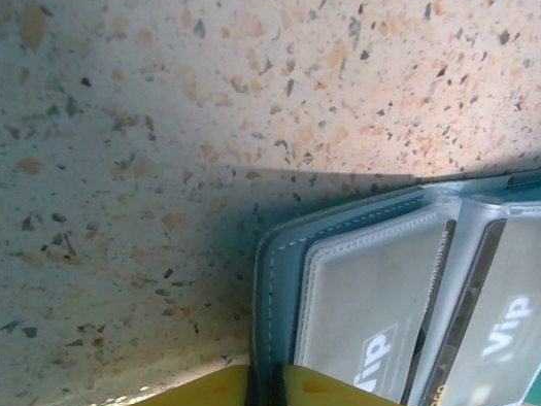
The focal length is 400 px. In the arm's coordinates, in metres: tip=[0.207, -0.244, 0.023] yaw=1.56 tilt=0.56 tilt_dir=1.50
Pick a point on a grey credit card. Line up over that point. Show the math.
Grey credit card: at (527, 277)
Spot straight below the gripper: (238, 349)
Offset right in the image ≈ 0.098 m
Offset up in the image ≈ -0.001 m
Image right, in the arm's axes = (cos(yaw), sin(yaw)) = (cos(1.56), sin(1.56)) = (0.011, 1.000)
Image up, in the arm's axes = (-sin(yaw), cos(yaw)) = (-1.000, 0.011)
Move = offset right × image right + offset up × image up = 0.098 × (0.011, 1.000) + (-0.001) × (-1.000, 0.011) = (0.002, 0.098) m
New position = tip + move = (0.207, -0.244) + (0.002, 0.098) = (0.209, -0.146) m
Length of the move = √(0.002² + 0.098²) = 0.098 m
Lined up before moving (within 0.02 m)? 0.098 ≥ 0.02, so no
